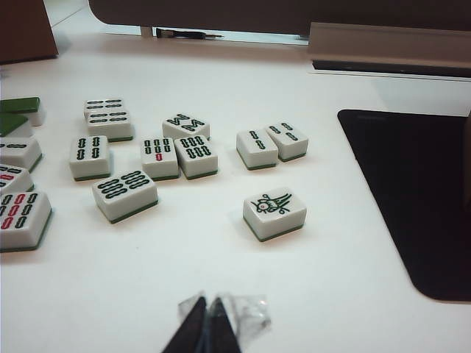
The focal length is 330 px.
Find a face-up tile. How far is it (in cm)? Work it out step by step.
Pixel: (274, 212)
Edges: (246, 223), (302, 203)
Size in pixels = sqrt((302 - 246)**2 + (223 - 203)**2) = 59 px
True size ~ 4.9 cm
Depth = focal length * true size / size in pixels = 330 * 4.9 / 59 = 27.4 cm
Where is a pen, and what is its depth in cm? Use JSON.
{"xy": [187, 33], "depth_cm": 68.9}
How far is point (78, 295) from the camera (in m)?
0.223
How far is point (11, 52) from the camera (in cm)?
52.6
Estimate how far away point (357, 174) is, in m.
0.347
